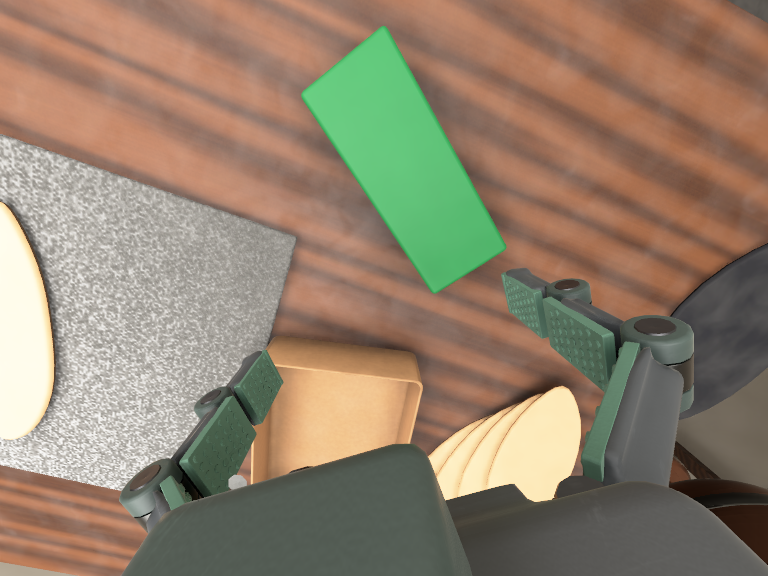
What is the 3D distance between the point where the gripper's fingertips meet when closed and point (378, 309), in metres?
0.167

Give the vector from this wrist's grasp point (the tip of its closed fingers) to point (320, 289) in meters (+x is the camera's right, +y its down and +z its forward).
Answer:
(-0.072, -0.023, 0.157)

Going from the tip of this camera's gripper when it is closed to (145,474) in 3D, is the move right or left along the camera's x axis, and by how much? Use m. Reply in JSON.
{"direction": "left", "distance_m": 0.082}

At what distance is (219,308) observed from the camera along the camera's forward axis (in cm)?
32.6

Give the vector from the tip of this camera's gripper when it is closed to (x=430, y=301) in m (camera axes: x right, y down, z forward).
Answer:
(0.051, -0.009, 0.165)

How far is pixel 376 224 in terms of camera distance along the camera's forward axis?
0.307 metres

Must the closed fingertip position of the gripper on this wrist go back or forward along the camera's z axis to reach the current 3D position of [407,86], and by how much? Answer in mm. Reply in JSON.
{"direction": "forward", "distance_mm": 55}

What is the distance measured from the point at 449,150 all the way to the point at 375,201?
72 mm

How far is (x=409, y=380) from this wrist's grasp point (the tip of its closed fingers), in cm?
14.7

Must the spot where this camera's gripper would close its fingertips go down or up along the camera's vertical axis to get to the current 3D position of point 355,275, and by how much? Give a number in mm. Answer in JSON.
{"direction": "up", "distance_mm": 38}

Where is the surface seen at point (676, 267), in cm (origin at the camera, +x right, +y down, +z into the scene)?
(32.5, -2.3, 33.0)

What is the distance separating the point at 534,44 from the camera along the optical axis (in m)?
0.260

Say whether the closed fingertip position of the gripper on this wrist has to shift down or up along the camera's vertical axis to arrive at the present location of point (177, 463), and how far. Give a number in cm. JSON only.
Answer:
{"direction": "down", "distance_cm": 4.0}

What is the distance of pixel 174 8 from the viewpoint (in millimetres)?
246

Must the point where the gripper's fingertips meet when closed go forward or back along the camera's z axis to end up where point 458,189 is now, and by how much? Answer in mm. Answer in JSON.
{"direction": "forward", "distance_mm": 79}

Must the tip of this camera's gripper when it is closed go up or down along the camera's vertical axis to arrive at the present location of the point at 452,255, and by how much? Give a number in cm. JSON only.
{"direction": "up", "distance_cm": 5.4}

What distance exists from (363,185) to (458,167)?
0.080 meters

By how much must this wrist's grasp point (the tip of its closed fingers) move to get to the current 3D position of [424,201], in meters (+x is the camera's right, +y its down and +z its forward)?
(0.033, -0.098, 0.082)

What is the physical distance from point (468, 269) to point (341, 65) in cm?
19.1

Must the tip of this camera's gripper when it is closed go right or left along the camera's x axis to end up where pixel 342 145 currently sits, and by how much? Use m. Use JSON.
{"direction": "left", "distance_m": 0.035}
